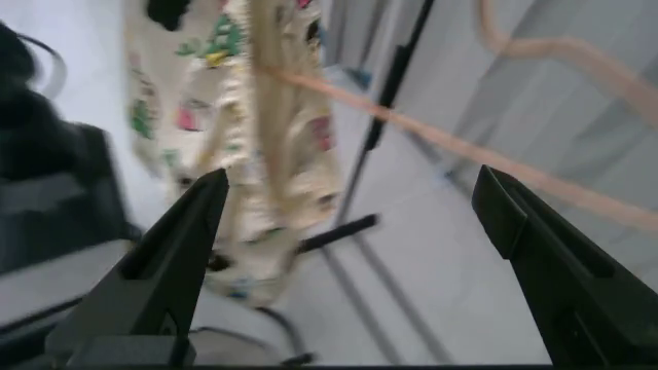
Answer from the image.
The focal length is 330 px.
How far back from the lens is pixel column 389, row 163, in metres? 1.591
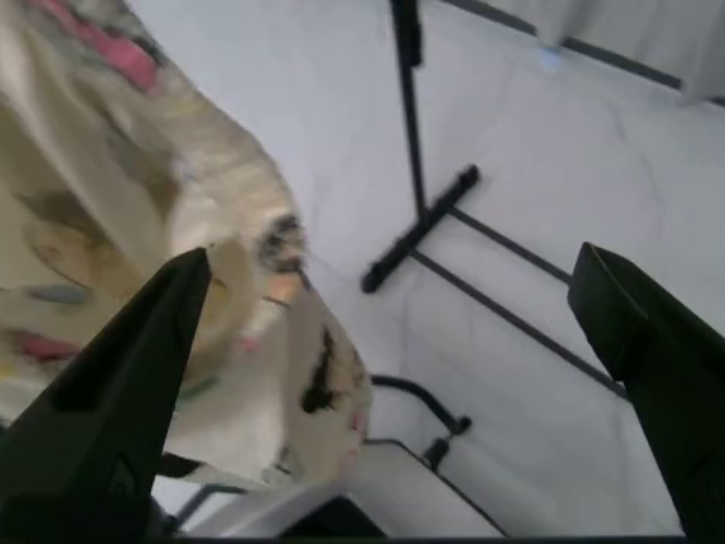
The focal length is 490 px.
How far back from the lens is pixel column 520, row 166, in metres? 1.199
